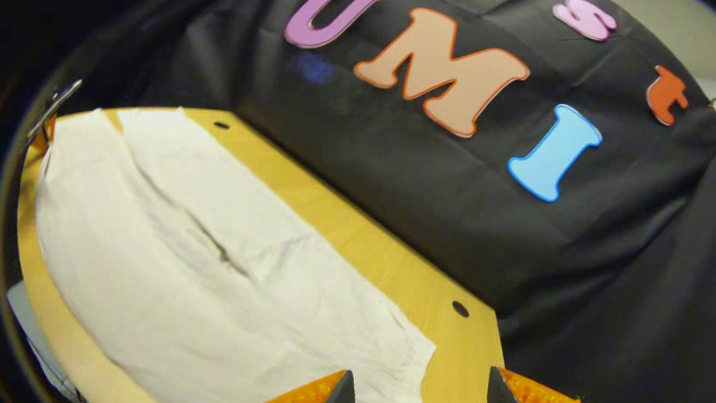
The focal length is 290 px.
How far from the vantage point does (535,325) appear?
2.200 ft

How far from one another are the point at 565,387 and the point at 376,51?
3.941ft

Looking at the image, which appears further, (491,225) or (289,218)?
(491,225)

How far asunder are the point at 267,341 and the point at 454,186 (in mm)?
605

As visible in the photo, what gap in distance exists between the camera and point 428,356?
0.388m

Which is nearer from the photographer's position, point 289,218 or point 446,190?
point 289,218

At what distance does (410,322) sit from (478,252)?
351 millimetres

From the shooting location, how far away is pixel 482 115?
25.71 inches

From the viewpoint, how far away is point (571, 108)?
22.16 inches

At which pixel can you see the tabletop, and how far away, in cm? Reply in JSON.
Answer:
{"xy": [460, 309], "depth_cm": 60.7}

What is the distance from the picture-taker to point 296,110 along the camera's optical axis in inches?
32.33

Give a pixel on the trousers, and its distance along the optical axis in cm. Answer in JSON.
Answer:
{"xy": [209, 281], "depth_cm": 28.3}

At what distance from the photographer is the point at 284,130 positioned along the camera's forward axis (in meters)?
0.854

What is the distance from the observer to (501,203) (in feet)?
2.170

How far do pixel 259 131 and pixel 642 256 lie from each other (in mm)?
1329

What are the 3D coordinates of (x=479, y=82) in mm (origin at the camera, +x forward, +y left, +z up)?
(632, -288, 367)

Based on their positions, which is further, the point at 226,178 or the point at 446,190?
the point at 446,190

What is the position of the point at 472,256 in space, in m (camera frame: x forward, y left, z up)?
(0.710, -0.312, -0.165)

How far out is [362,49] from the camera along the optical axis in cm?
70.3

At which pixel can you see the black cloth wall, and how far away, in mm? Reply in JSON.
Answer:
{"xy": [631, 264], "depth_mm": 545}
